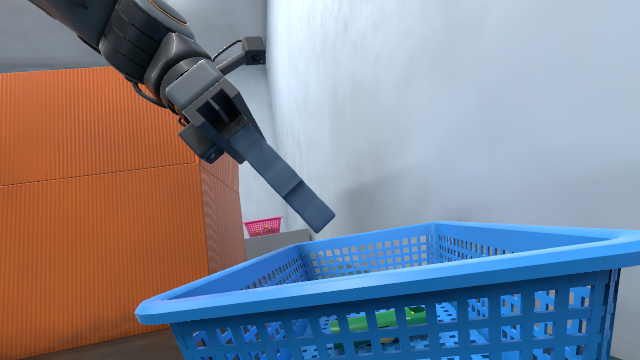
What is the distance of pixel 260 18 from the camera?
7.853 feet

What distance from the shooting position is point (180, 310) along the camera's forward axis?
11.6cm

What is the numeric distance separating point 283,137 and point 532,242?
219.3cm

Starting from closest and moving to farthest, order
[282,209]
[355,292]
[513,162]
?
[355,292], [513,162], [282,209]

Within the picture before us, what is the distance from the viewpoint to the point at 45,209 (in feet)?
1.357

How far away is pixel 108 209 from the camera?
16.74 inches

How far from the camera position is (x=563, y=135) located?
24.1 cm

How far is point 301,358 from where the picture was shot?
0.123 m

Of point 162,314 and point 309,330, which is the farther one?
point 309,330

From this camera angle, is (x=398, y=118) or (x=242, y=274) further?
(x=398, y=118)

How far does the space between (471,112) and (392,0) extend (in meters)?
0.284

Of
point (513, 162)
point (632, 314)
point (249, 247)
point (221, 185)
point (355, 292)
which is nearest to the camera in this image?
point (355, 292)

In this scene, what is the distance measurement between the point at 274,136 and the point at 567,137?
2.806 m

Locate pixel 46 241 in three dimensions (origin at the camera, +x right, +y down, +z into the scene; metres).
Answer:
(-0.426, 0.096, 0.406)

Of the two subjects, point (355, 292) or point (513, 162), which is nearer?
point (355, 292)

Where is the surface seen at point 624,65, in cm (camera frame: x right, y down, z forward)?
(23.1, -8.7, 19.8)

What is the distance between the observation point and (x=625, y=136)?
20.2 centimetres

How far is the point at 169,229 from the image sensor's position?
43.1 centimetres

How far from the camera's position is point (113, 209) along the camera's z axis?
426mm

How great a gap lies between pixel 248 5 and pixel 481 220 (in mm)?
2587

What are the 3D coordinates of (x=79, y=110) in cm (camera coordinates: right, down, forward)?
(-41.3, -11.9, 44.7)

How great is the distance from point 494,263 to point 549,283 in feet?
0.096

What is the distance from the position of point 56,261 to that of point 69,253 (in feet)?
0.066
